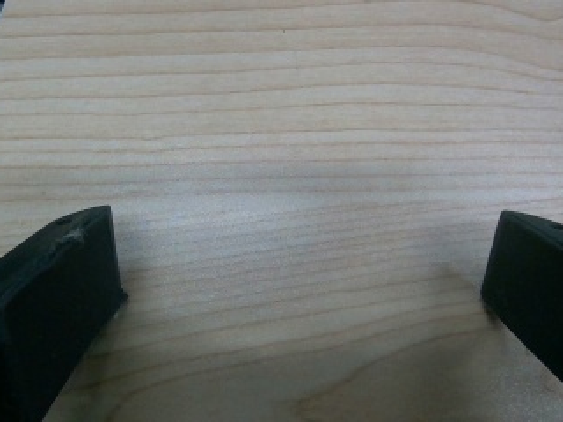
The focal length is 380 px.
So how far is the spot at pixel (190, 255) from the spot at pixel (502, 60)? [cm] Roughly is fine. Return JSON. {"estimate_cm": 12}
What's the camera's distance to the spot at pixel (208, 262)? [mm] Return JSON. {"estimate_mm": 100}
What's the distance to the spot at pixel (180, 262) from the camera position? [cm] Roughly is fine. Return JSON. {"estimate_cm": 10}
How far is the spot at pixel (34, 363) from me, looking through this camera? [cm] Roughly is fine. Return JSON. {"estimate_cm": 6}
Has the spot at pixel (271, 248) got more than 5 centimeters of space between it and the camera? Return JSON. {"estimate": true}
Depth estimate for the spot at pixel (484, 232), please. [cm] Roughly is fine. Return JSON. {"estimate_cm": 11}
